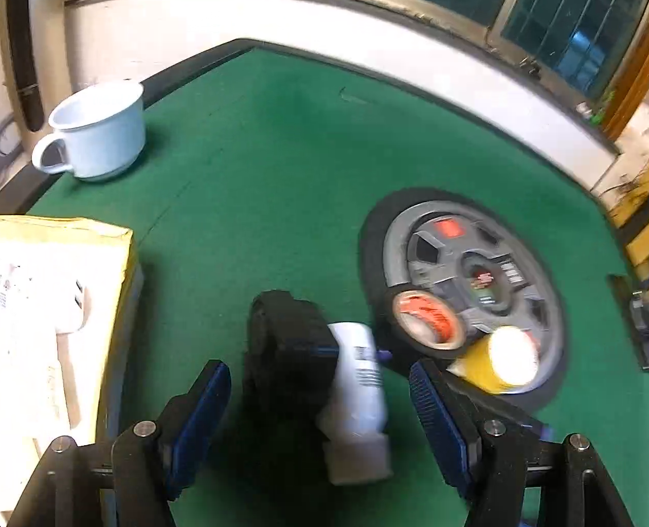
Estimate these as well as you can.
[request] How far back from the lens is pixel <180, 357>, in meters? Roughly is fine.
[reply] 0.15 m
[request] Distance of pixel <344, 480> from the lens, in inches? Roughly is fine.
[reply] 5 in
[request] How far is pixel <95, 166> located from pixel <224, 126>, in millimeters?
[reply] 138 mm
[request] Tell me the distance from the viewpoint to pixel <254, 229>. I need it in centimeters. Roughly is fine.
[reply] 21 cm
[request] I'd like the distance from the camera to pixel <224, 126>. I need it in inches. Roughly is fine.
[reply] 11 in
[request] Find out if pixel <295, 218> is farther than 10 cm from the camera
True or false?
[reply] true
